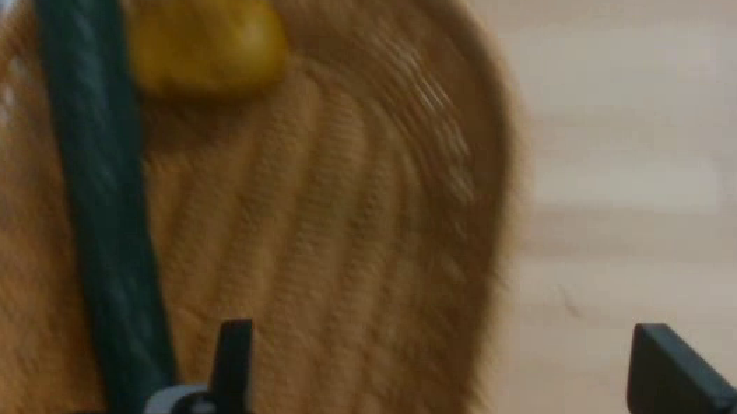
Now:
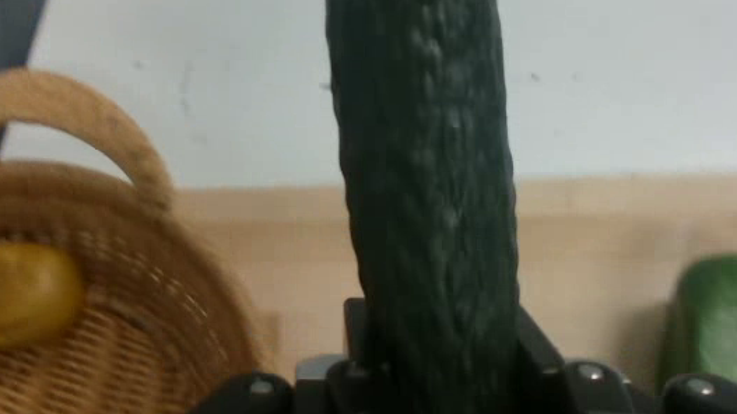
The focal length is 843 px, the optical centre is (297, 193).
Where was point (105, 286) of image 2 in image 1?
[310, 43]
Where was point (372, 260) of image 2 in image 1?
moved
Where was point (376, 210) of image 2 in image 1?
moved
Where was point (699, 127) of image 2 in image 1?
out of view
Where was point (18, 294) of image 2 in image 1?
[243, 28]
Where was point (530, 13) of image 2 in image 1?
out of view
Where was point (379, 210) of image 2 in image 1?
moved
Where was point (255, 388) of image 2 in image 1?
on the gripper
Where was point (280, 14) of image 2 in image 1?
out of view
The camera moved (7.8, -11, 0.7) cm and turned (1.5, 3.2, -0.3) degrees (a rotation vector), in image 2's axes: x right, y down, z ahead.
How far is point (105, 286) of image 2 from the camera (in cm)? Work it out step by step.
Same point in image 1: (310, 43)
Lens distortion: small
Without the rotation = (310, 43) rotated by (-1.5, -3.2, 0.3) degrees = (264, 66)
Parallax in y = 66 - 286 = -220 px
Pixels from centre = 66 - 193 = -127 px
Depth = (focal length · move down - pixels from centre · move ahead) / parallax = (843 · (-11) - (-127) · 0.7) / (-220) = (-9273 - (-88.9)) / (-220) = -9184.1 / (-220) = 41.7 cm
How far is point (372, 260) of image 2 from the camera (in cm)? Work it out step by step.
Same point in image 1: it moved, so can't triangulate
Estimated depth ≈ 14.3 cm
